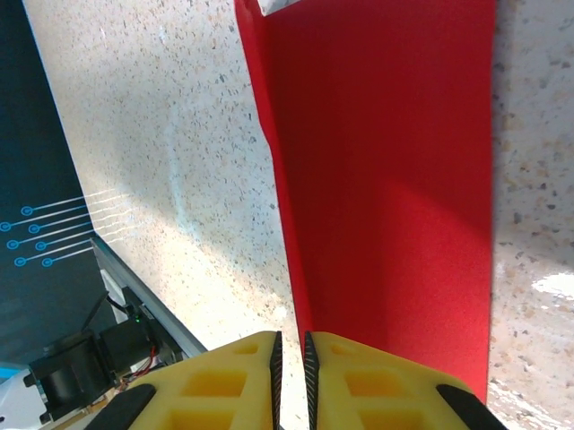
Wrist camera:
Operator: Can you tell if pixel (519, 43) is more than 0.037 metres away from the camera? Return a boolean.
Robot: True
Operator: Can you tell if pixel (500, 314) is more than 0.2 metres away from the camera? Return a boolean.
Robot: False
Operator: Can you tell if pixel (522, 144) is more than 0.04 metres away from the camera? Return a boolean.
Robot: True
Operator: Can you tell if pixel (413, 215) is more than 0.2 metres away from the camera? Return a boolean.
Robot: False
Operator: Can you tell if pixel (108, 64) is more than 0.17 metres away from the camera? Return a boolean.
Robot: True
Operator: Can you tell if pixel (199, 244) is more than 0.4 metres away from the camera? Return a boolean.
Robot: False
